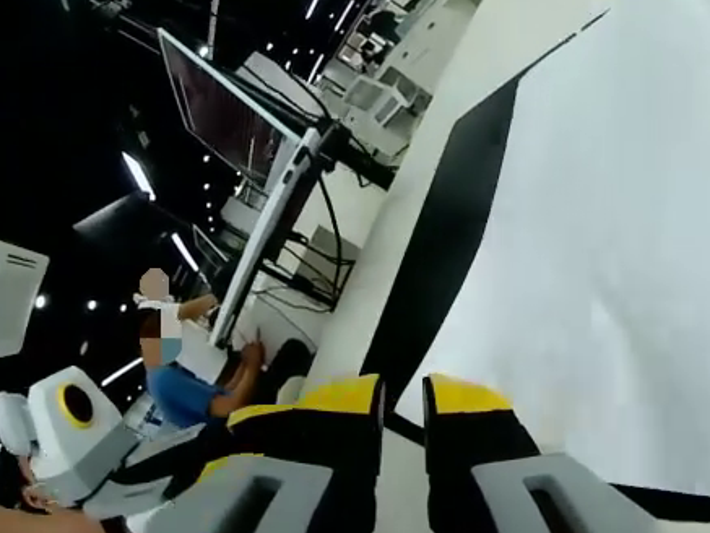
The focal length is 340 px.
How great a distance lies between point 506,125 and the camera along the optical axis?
0.806 ft

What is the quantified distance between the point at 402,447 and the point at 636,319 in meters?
0.143

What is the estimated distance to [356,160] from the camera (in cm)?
53.4

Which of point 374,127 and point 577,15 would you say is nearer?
point 577,15

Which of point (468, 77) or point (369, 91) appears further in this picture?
point (369, 91)

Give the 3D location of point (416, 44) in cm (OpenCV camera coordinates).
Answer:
(41.2, -160.1, 208.0)

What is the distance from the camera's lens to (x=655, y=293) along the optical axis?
8.1 cm

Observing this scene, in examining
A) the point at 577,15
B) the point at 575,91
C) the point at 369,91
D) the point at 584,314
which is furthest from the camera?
the point at 369,91

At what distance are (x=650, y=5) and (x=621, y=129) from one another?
0.369 ft

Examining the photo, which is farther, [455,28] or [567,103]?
[455,28]

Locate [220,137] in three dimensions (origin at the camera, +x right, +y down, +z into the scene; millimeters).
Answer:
(-232, -208, 515)

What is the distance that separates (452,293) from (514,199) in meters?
0.071

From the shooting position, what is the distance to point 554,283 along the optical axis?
5.21 inches

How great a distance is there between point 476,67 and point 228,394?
4.439ft

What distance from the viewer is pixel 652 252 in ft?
0.287

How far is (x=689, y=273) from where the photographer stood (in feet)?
0.228

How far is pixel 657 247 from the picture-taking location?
0.281 feet

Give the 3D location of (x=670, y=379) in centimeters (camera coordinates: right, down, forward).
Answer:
(8.9, 3.7, 6.4)

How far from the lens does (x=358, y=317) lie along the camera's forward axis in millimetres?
343

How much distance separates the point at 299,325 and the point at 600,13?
1.669m

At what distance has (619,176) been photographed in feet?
0.375

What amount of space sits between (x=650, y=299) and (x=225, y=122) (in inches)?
20.08

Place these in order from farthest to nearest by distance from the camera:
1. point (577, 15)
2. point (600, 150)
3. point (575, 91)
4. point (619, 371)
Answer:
point (577, 15) > point (575, 91) > point (600, 150) > point (619, 371)
